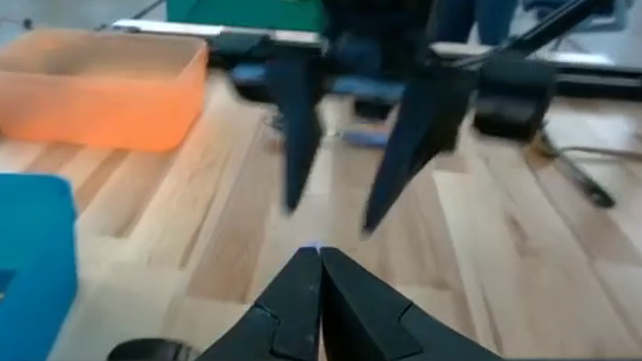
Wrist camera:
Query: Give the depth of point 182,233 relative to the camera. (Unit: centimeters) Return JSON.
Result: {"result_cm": 31.1}
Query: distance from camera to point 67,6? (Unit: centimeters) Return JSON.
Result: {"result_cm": 365.2}
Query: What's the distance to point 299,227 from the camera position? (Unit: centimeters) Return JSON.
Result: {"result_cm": 32.8}
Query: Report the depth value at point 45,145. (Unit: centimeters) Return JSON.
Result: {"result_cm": 39.1}
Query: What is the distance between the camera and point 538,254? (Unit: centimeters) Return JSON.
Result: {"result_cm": 32.8}
